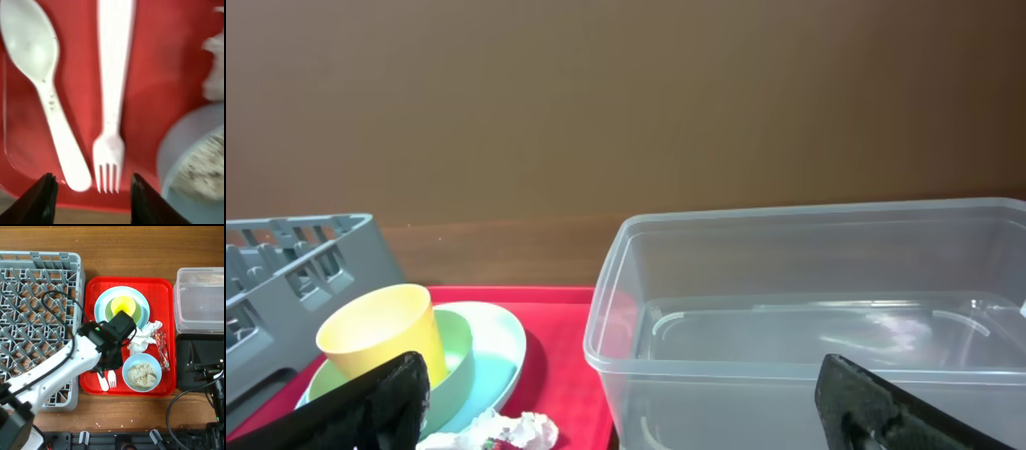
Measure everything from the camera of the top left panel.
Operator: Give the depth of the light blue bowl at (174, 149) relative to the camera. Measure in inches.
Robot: Roughly 5.9 inches from the viewpoint.
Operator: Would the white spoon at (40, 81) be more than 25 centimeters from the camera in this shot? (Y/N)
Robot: N
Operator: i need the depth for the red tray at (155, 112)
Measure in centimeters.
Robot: Around 16.6 centimeters.
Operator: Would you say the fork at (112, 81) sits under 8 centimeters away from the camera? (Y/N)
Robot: N
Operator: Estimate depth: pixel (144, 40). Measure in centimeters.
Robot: Estimated at 14.3 centimeters.
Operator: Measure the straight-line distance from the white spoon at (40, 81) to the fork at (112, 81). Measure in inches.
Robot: ~2.0 inches
